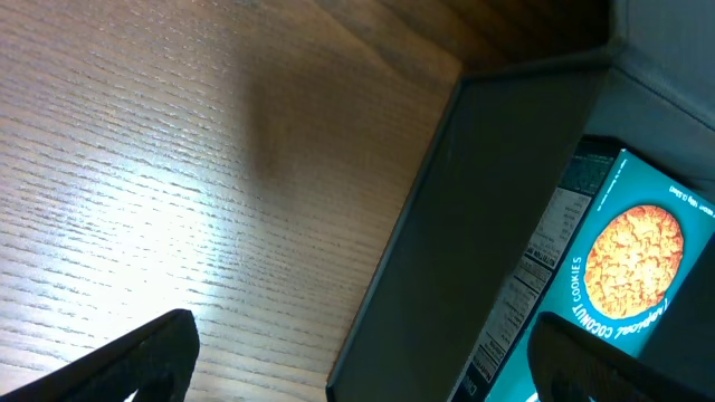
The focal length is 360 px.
Input: Compute the depth of the teal box at pixel <629, 262> in camera coordinates. A rough figure will do.
Output: 0.17 metres.
Input: How big is the sideways gap from the hand to the teal box at pixel <629, 262>, and which way? A rough figure will do.
Output: Right by 0.13 metres.
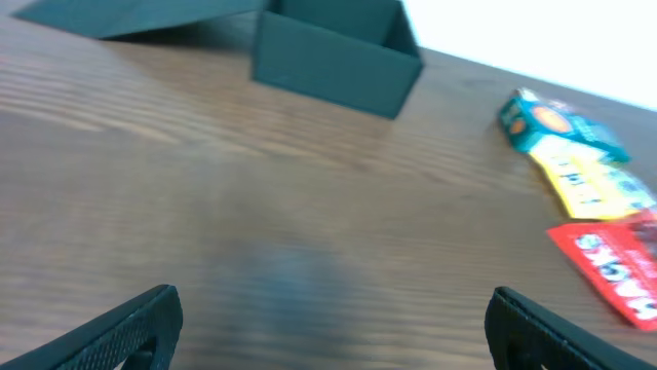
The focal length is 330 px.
Input: Compute the depth of the teal box at pixel <336, 52> in camera coordinates. A rough figure will do.
Output: 0.36 metres.
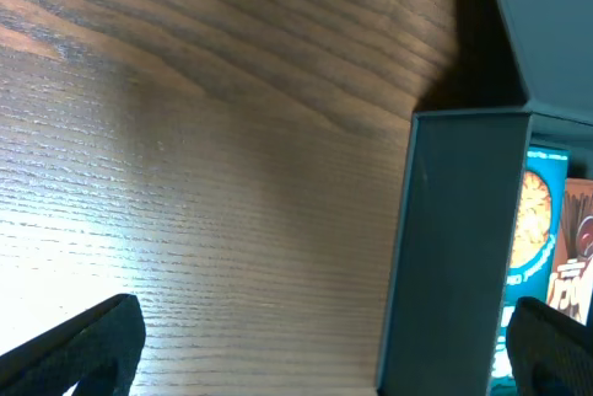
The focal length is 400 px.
Input: Compute the depth of the brown cardboard biscuit-stick box at pixel <571, 281> in camera coordinates. A rough figure will do.
Output: 0.28 metres.
